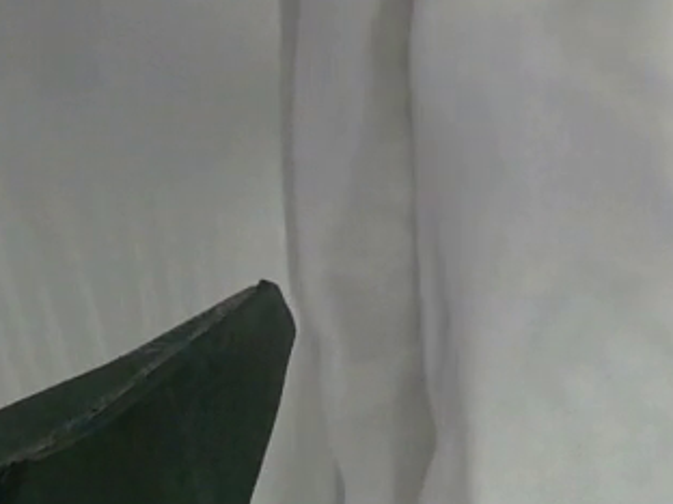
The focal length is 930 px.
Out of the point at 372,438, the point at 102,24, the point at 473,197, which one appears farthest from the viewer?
the point at 372,438

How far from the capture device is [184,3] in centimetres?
20.5

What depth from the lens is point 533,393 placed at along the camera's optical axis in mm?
234

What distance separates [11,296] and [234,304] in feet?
0.303

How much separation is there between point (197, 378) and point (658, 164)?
158 millimetres

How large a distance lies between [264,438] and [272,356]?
12 millimetres

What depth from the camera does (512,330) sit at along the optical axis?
23.0 centimetres

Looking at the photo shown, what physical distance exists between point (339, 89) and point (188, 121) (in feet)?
0.110

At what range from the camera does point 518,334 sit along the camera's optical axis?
0.757 ft

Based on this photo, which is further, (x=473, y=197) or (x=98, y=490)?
(x=473, y=197)

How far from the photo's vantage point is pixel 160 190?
0.216 meters

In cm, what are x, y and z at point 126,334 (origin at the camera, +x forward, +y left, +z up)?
(22.3, 4.4, -1.8)

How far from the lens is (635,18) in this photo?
0.226 metres

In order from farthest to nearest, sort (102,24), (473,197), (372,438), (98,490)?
(372,438) > (473,197) > (102,24) > (98,490)

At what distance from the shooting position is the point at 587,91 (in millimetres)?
229

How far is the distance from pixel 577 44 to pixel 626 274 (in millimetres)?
62

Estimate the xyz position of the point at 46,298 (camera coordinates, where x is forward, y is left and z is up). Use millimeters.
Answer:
(216, 59, -9)

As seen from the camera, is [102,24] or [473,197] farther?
[473,197]

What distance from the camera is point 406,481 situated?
25.5cm

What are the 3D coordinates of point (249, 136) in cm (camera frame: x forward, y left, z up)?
(21.6, 1.8, 2.6)

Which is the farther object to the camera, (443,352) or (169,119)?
(443,352)

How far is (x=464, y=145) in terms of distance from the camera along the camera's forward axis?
22.2 cm
